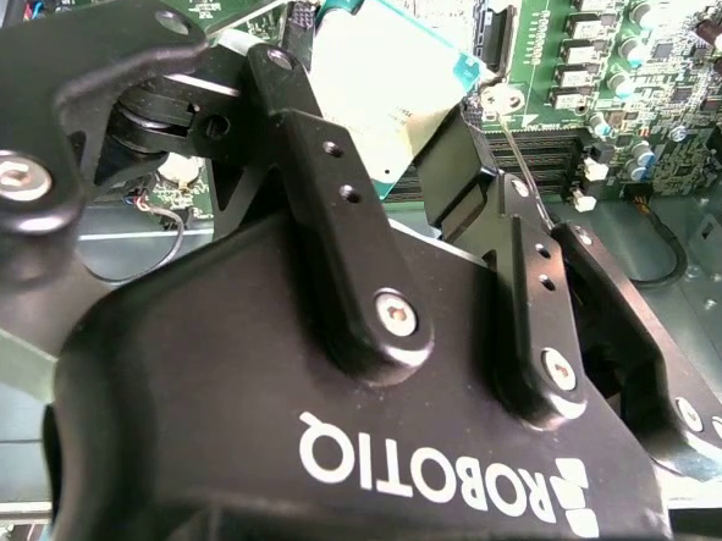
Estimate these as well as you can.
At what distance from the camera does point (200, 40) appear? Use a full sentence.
Seen from the camera, point (200, 40) lies at a depth of 4.1 in.
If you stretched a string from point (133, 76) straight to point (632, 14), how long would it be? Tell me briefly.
Straight-line distance, point (133, 76) to point (632, 14): 7.4 in.
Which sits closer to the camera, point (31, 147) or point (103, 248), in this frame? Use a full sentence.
Looking at point (31, 147) and point (103, 248), the camera sits closer to point (31, 147).
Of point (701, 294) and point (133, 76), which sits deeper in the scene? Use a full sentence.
Checking point (701, 294) against point (133, 76), the farther from the camera turns out to be point (701, 294).
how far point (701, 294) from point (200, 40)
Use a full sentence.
Taking depth into account, point (701, 294) and point (200, 40) are 9.1 in apart.
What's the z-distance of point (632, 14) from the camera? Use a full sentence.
The distance from the camera to point (632, 14) comes out to 7.3 in.
